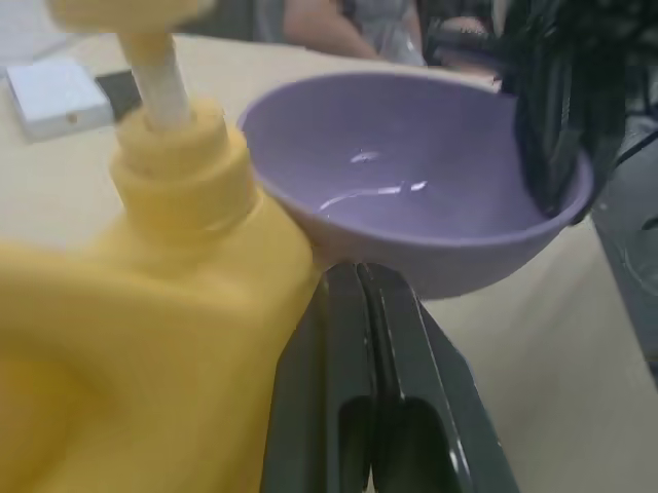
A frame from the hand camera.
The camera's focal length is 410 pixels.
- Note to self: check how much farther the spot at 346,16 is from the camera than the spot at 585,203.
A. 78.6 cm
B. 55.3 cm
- A.
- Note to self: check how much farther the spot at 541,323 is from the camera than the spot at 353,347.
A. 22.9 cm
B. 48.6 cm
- A.
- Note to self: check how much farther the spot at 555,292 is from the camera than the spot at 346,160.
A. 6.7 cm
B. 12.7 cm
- B.
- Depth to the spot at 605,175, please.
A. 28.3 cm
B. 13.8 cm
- B.
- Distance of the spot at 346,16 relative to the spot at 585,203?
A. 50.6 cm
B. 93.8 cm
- B.
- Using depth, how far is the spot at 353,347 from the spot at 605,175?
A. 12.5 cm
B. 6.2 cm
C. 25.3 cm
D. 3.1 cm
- A.
